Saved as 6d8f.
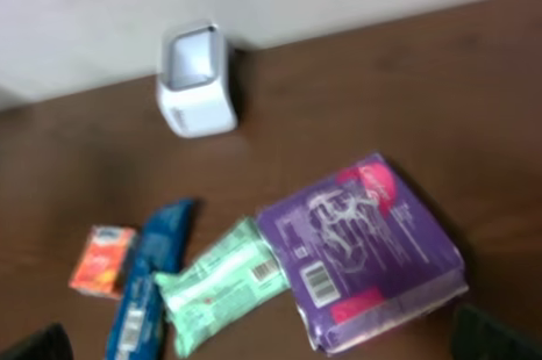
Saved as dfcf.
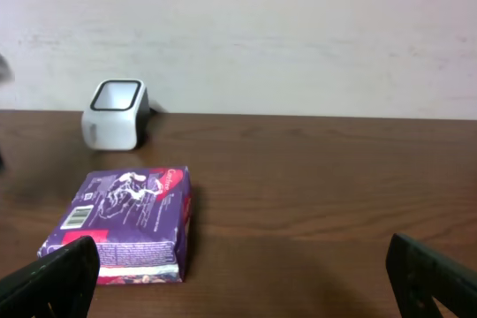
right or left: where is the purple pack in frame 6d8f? right
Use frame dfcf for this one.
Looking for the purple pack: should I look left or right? left
